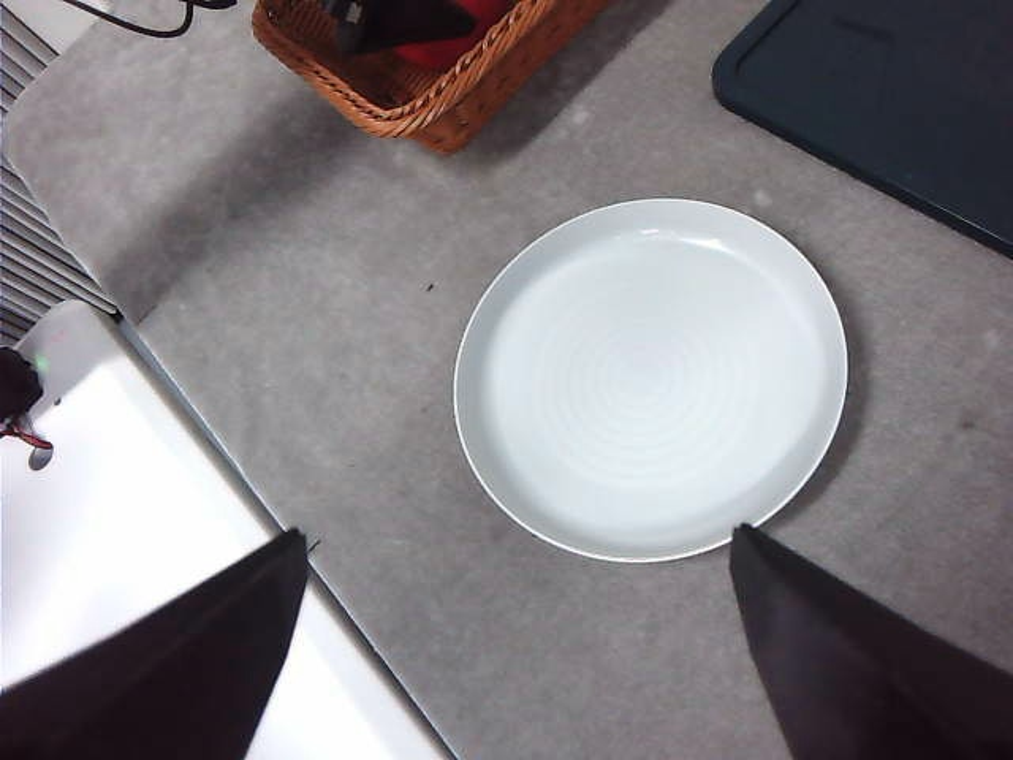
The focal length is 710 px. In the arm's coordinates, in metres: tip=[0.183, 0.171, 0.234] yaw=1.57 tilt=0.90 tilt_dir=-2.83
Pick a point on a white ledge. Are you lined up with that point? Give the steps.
White ledge: at (128, 524)
Going straight down, the gripper lands at: (693, 665)
Gap right in the image ≈ -0.323 m
Gap up in the image ≈ 0.085 m
Image right, in the arm's axes = (cos(yaw), sin(yaw)) = (cos(1.57), sin(1.57)) = (0.001, 1.000)
Image up, in the arm's axes = (-sin(yaw), cos(yaw)) = (-1.000, 0.001)
Move = gap right · image right + gap up · image up = -0.323 · (0.001, 1.000) + 0.085 · (-1.000, 0.001) = (-0.085, -0.323) m
New position = tip + move = (0.183, 0.171) + (-0.085, -0.323) = (0.098, -0.152) m
Distance to move = √((-0.085)² + (-0.323)²) = 0.334 m
Lined up (within 0.02 m)? 0.334 ≥ 0.02, so no
